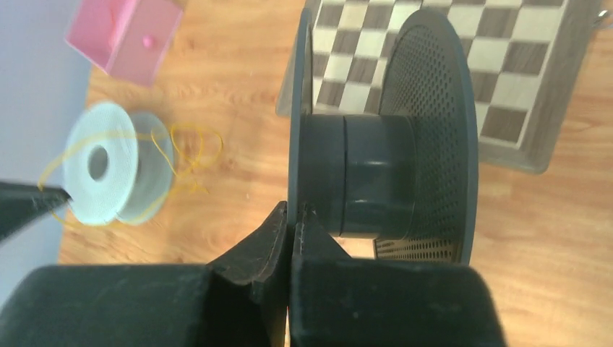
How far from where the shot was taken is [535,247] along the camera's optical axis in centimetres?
28.0

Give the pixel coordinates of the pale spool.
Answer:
[108, 173]

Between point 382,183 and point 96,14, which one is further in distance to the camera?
point 96,14

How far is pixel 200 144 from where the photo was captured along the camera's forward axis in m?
0.48

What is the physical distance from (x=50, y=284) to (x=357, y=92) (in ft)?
1.11

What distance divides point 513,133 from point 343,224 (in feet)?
0.66

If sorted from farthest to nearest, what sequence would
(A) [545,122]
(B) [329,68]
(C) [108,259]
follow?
(C) [108,259], (B) [329,68], (A) [545,122]

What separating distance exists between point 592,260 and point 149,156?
0.56m

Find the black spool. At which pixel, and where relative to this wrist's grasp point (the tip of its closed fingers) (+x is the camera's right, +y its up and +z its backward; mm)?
[376,177], offset (46, 15, -20)

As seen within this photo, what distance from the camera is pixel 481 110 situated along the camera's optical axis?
28.7 cm

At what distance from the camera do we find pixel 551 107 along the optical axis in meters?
0.26

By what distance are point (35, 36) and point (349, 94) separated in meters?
0.64

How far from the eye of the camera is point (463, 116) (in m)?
0.12

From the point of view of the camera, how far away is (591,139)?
0.27 m

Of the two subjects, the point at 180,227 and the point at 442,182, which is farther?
the point at 180,227

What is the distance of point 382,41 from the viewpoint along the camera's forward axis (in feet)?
1.10

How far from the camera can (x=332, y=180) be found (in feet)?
0.56

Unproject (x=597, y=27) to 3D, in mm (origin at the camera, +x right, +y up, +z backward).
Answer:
(257, 126, -270)

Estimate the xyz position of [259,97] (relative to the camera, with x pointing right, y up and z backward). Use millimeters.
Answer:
(-62, 105, -437)
